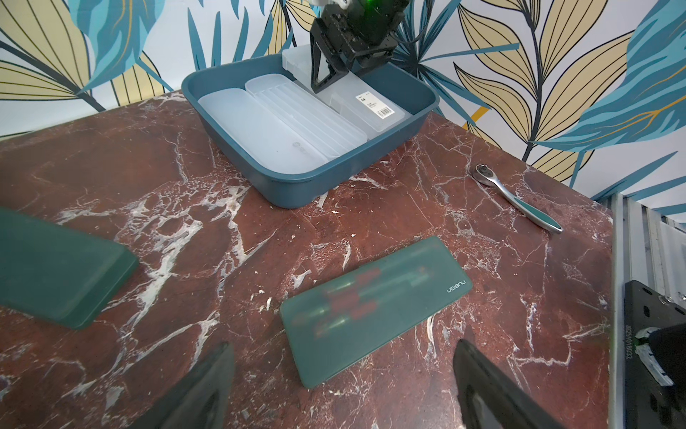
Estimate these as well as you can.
(1) Could you tell me how long the dark green case seen at <341, 319> is in the real world in centimetres? Roughly is fine.
Solution: 19 cm
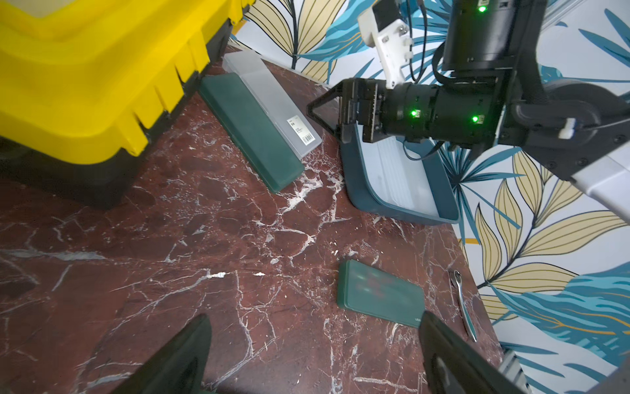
(2) Could you tell me how long the green case seen at <226, 95> is in the real world in centimetres? Roughly is fine.
Solution: 20 cm
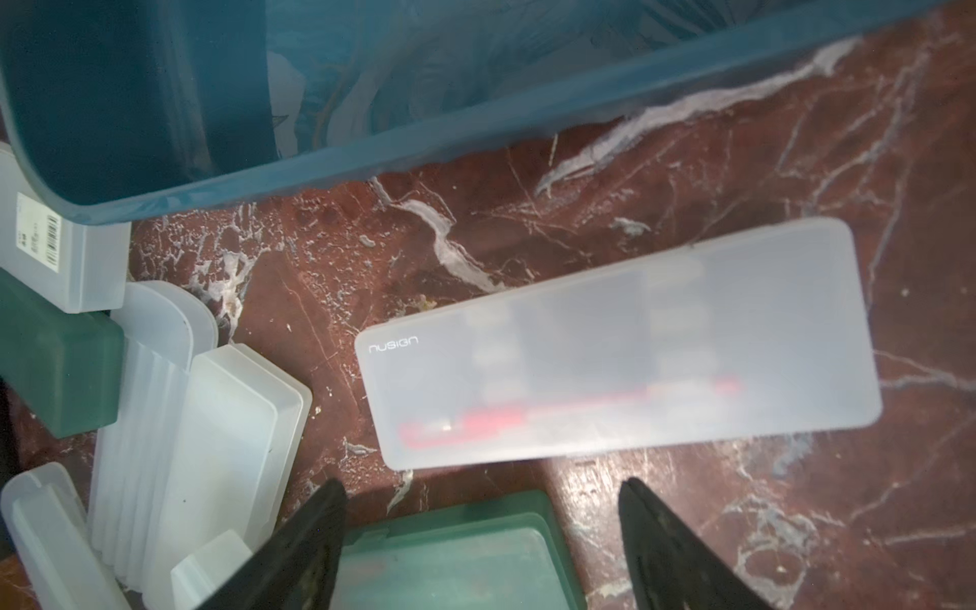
(3) Could you tell me how long the separate white case seen at <709, 339> is in the real world in centimetres? Roughly is fine.
Solution: 20 cm
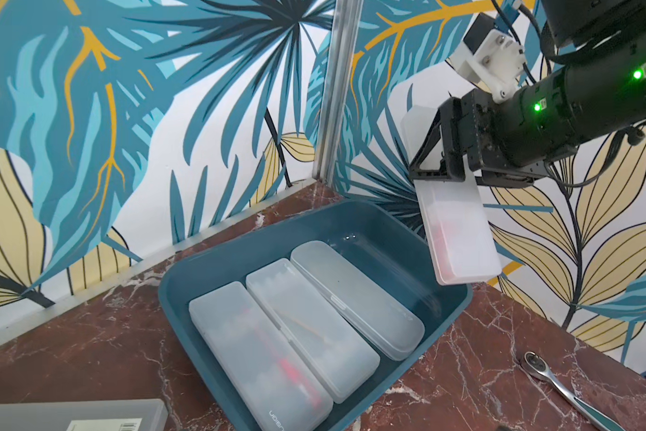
(4) Could you tell me how long the labelled frosted case seen at <334, 351> is in the real world in centimetres? Roughly is fine.
Solution: 20 cm
